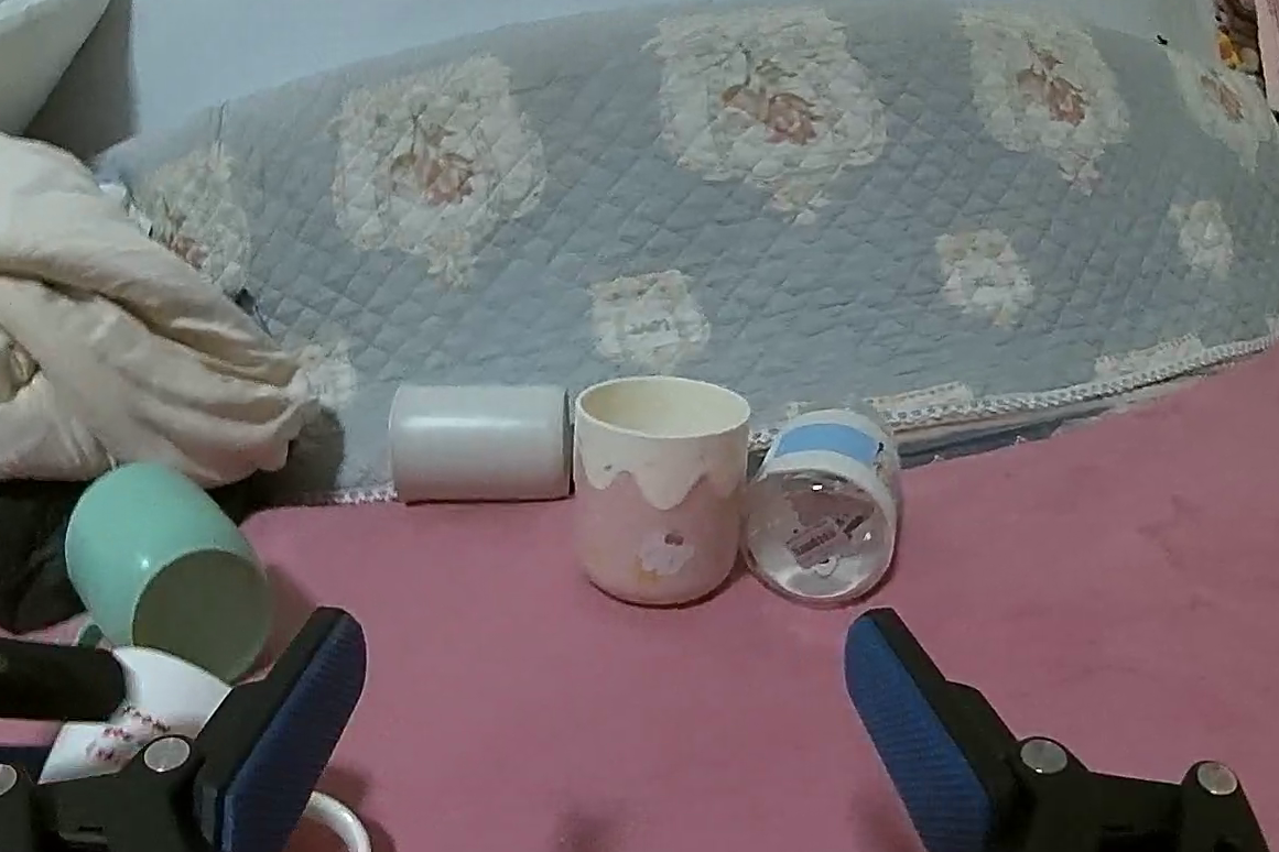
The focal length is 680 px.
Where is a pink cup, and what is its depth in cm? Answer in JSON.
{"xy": [659, 444], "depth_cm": 28.4}
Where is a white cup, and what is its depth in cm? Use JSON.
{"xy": [175, 697], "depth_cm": 13.8}
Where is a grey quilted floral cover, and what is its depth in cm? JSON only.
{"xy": [934, 210], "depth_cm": 50.4}
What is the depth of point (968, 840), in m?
0.063
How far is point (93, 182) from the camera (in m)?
0.398
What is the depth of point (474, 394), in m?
0.422
